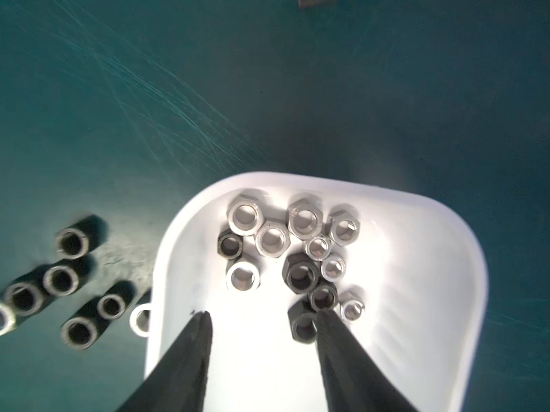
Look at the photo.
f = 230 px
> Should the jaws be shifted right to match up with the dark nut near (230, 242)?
No
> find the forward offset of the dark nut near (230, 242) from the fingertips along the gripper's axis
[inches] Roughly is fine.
3 inches
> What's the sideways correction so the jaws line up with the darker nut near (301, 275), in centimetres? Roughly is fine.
3 centimetres to the right
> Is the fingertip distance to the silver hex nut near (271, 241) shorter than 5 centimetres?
No
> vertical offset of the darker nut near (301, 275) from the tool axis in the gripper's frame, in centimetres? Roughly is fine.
3 centimetres down
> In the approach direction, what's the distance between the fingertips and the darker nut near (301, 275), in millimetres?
69 millimetres
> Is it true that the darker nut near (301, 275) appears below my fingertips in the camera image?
No
